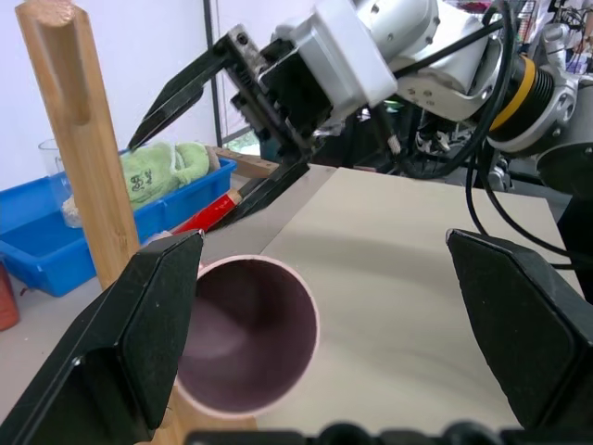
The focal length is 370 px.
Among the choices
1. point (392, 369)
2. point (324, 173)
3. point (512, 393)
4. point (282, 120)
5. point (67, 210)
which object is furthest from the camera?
point (324, 173)

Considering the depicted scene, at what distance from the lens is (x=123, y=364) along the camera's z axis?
0.195 feet

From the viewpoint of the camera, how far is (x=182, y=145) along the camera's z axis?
2.085ft

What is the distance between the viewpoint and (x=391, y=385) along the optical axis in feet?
1.05

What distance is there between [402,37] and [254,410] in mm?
216

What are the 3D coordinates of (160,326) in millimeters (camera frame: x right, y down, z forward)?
(-27, 21, 72)

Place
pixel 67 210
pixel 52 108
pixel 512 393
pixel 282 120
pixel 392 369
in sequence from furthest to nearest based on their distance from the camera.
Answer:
pixel 67 210, pixel 392 369, pixel 282 120, pixel 52 108, pixel 512 393

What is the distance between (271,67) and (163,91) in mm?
56

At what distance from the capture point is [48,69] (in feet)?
0.43

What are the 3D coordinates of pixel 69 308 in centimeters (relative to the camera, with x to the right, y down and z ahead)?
(-27.2, 10.2, 42.9)

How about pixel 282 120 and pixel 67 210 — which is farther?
pixel 67 210

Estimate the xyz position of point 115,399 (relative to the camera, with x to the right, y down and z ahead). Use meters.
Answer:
(-0.031, 0.030, 0.061)

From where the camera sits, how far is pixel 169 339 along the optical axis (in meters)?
0.08

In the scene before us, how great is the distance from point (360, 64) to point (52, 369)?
0.540 feet

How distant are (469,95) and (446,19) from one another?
51 millimetres

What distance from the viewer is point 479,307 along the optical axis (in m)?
0.09

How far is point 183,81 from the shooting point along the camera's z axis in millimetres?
184

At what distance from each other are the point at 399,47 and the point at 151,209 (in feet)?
1.35

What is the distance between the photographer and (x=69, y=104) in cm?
14.2

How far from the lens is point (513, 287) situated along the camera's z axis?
0.07 m

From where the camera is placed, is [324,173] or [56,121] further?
[324,173]

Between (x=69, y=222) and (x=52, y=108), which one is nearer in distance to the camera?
(x=52, y=108)

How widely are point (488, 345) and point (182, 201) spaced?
539mm
